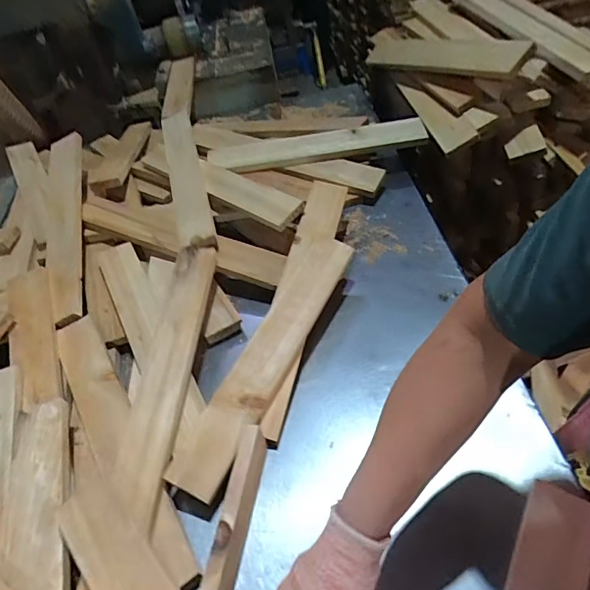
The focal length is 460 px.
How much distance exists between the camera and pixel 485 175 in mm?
990

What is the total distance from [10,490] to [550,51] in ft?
3.849

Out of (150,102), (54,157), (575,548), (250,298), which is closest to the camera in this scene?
(575,548)

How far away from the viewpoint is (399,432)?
406 millimetres

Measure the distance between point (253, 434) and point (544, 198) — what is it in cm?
86.9

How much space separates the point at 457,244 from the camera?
4.387ft

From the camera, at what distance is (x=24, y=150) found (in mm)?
1327

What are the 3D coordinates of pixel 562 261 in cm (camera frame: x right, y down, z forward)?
(17.4, -2.2, 29.8)

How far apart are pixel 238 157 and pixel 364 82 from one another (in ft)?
5.597

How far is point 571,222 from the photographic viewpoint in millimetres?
295

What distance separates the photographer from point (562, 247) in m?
0.298

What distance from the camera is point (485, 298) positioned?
1.190ft

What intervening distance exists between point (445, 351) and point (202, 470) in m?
0.368

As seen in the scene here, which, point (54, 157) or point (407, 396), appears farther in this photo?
point (54, 157)

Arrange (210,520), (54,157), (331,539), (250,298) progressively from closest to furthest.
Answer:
(331,539) < (210,520) < (250,298) < (54,157)

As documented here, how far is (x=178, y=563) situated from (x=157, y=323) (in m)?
0.371

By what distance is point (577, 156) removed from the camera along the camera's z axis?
96.2 cm

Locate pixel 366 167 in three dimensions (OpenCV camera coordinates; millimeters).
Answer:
(162, -289, 1039)

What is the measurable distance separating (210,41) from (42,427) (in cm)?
147.3

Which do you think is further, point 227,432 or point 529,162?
point 529,162

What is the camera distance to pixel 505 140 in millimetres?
946

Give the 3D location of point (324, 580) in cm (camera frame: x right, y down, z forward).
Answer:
(2.3, 22.5, 36.0)

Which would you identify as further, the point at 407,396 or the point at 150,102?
the point at 150,102
